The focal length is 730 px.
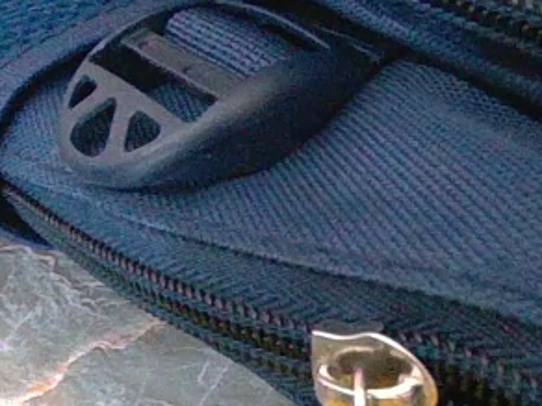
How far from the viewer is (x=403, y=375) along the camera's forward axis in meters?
0.067

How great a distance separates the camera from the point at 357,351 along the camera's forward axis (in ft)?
0.224

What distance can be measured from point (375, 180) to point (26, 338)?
0.116 meters

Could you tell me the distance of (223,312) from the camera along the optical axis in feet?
0.265

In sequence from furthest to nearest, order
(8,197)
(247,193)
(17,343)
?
(17,343) > (8,197) > (247,193)

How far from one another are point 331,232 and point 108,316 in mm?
103

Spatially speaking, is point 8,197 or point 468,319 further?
point 8,197

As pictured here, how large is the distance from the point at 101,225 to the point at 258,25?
3.3 cm

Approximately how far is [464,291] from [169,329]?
104 mm

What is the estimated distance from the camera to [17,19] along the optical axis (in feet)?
0.408

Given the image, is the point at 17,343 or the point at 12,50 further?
the point at 17,343

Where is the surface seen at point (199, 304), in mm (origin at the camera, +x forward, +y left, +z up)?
(83, 8, -11)

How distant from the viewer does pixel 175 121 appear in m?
0.088

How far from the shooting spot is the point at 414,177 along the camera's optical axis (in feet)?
0.245

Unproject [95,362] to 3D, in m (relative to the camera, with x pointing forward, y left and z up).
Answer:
(0.158, 0.036, -0.034)

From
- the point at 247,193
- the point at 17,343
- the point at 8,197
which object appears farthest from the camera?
the point at 17,343

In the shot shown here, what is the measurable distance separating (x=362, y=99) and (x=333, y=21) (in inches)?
0.64

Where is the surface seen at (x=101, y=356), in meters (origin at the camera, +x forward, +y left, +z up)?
(0.158, 0.035, -0.033)

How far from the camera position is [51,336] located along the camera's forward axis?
16.6 cm

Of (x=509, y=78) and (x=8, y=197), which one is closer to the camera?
(x=509, y=78)

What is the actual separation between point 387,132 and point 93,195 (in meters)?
0.037

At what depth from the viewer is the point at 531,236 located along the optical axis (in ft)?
0.212

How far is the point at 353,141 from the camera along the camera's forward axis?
0.082 m
